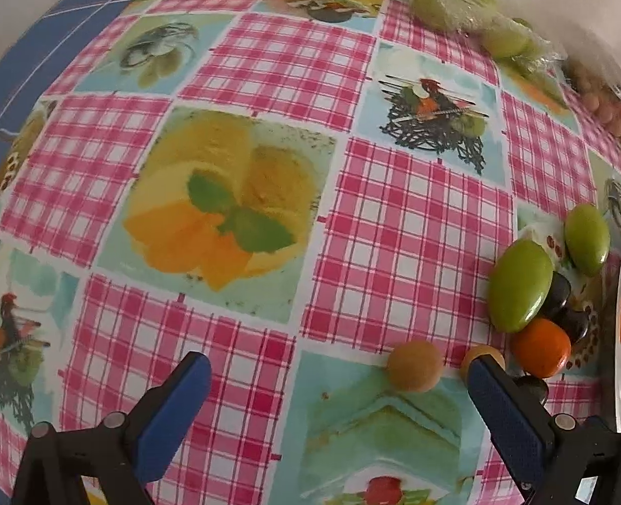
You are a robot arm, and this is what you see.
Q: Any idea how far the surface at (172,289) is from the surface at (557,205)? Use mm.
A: They're about 280mm apart.
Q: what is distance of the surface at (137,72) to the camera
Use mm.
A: I'd say 191mm.
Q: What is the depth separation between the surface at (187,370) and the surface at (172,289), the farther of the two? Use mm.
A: It's 54mm deeper.
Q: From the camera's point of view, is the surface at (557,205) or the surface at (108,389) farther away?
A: The surface at (557,205) is further.
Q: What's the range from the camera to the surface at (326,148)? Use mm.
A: 179mm from the camera.
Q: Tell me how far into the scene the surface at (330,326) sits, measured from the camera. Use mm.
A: 148mm from the camera.
